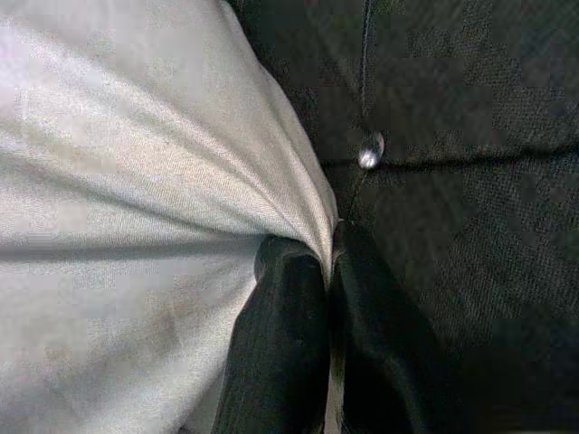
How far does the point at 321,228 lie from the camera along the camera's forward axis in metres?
0.085

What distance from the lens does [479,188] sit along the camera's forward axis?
0.114 m

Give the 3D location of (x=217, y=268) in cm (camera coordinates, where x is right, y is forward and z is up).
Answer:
(-2.0, 9.6, -1.4)

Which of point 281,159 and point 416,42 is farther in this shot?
point 416,42

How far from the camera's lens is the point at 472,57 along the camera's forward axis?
11.3 centimetres

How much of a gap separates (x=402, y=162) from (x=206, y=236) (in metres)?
0.080

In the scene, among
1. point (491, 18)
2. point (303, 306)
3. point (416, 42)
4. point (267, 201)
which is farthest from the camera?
point (416, 42)

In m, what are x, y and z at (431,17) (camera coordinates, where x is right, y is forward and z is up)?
(0.047, 0.126, 0.068)

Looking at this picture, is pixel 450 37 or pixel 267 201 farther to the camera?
pixel 450 37

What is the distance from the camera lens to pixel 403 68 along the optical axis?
138mm

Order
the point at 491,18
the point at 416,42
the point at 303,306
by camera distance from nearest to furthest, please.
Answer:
the point at 303,306
the point at 491,18
the point at 416,42

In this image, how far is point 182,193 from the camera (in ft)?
0.296

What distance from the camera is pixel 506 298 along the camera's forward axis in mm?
109

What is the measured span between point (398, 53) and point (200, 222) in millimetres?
102

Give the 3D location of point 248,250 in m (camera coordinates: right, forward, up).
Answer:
(-0.012, 0.095, -0.009)

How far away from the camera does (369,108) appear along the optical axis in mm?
150

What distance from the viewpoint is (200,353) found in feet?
0.306

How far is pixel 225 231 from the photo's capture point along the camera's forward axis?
0.303 ft

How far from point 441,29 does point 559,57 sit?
40 mm

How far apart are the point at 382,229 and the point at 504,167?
0.049 metres

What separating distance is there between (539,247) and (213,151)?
3.61 inches

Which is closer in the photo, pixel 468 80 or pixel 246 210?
pixel 246 210
